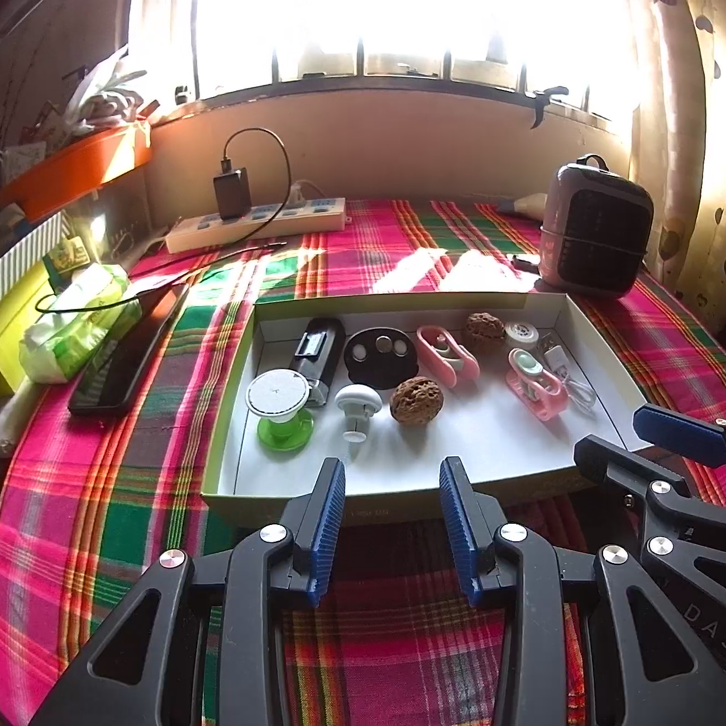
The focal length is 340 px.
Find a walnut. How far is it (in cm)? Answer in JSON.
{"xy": [418, 399], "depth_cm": 18.2}
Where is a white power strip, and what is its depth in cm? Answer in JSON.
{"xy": [321, 215], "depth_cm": 38.9}
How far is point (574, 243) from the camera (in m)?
0.275
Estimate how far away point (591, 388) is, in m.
0.220
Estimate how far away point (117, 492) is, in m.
0.154
